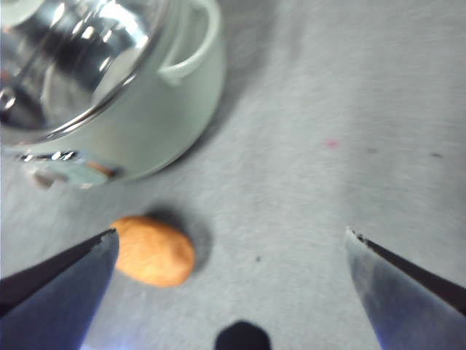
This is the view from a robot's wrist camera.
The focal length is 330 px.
(1) gap between jaw tips and the pot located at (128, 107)? Measure in centimetres. Number only.
Solution: 16.5
(2) How far away does the lid sit from the point where this was shot? Measure in centimetres. Number only.
Solution: 38.6
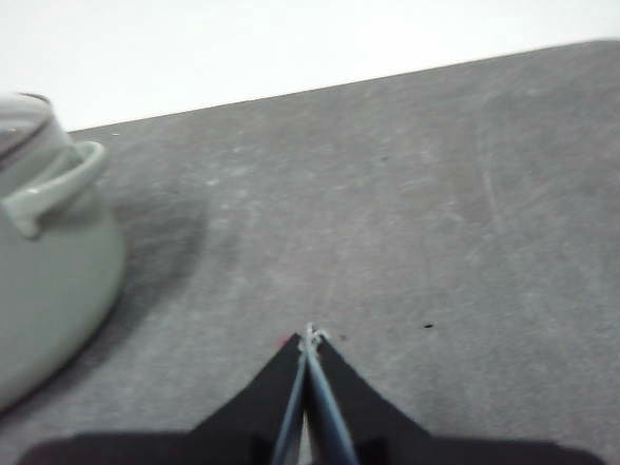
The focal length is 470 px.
(3) gap between jaw tips and the pot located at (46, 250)? Measure in centimetres. Number only.
Solution: 20.7
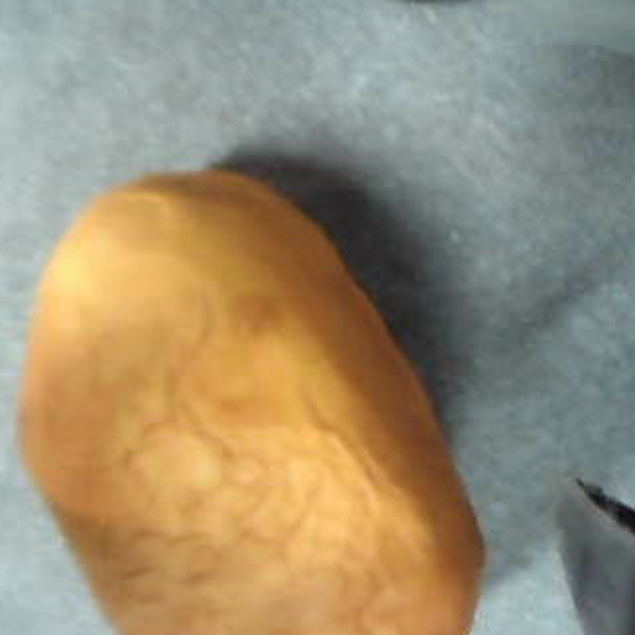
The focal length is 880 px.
(4) gap between jaw tips and the potato? Measure in centimetres. Number only.
Solution: 1.9
